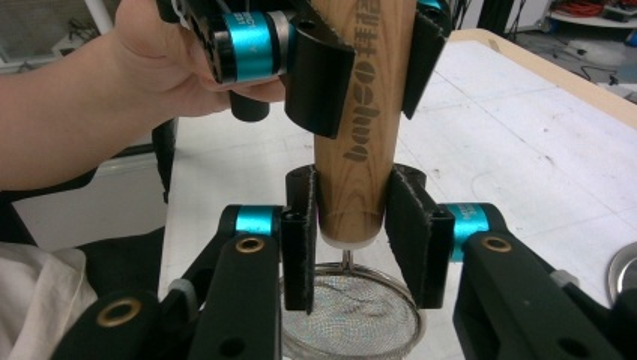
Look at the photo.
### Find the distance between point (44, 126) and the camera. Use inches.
9.7 inches.

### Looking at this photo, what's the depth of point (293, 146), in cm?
36.7 centimetres.

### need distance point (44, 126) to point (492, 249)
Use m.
0.308 metres.

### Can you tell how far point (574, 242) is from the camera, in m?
0.254 metres.

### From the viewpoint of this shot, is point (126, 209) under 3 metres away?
Yes.

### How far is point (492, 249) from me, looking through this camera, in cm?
6.7 centimetres.

